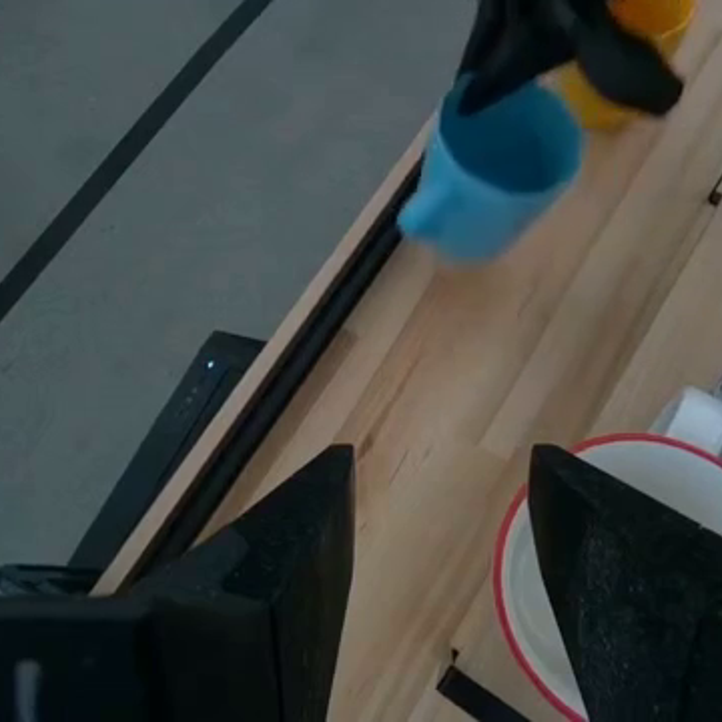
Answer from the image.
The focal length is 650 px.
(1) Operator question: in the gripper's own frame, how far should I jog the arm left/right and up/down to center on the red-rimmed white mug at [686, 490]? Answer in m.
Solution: It's 0.075 meters right and 0.043 meters down.
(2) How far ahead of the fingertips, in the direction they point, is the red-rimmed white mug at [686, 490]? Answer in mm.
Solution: 68 millimeters forward.
